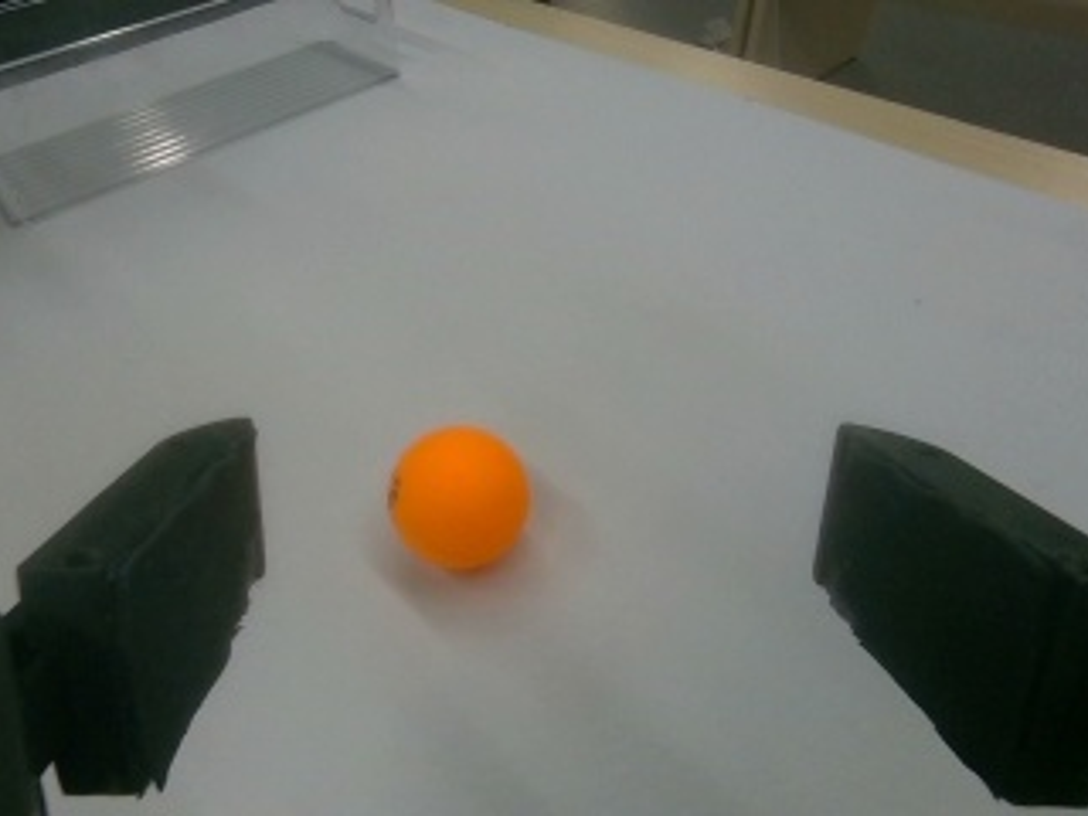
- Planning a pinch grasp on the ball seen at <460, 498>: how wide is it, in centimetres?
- The ball seen at <460, 498>: about 4.0 centimetres.
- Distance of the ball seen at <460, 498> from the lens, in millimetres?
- 199 millimetres from the camera.
